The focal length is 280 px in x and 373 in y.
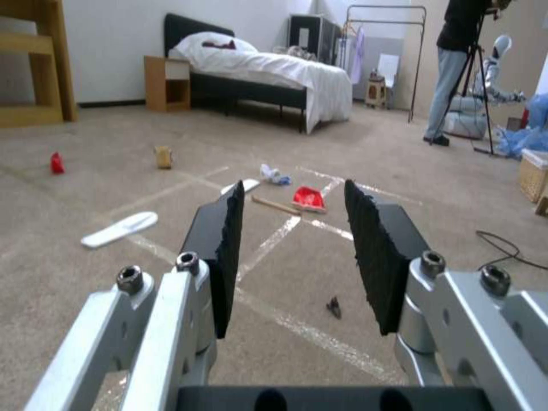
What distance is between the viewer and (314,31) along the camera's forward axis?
5780 millimetres

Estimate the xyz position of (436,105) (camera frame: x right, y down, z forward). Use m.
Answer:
(1.815, -0.843, 3.125)

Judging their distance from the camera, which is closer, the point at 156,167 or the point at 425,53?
the point at 156,167

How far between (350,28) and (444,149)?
3218 mm

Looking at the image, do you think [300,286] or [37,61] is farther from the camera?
[37,61]

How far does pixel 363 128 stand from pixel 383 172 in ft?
5.629

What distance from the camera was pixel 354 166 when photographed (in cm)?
206.7

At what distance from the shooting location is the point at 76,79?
106.47 inches

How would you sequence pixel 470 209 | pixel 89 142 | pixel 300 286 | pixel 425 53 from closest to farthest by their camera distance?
pixel 300 286 → pixel 470 209 → pixel 89 142 → pixel 425 53

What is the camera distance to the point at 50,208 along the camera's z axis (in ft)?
3.635

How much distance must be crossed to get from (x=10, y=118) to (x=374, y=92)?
230.93 inches

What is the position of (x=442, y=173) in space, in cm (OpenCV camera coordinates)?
(129.5, -18.0, 214.6)

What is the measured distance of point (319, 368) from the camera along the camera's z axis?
632 millimetres

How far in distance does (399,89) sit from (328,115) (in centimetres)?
348.4

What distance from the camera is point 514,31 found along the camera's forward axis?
16.330 feet

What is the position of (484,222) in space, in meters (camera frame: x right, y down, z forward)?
(1.077, 0.071, 1.426)

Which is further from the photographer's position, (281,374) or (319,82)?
(319,82)

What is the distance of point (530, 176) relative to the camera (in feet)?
6.303

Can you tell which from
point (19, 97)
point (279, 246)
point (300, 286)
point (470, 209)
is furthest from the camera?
point (19, 97)

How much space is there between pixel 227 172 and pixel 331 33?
213.61 inches

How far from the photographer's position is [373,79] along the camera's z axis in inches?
231.04

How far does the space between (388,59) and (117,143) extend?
557.2 centimetres

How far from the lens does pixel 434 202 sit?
1608mm
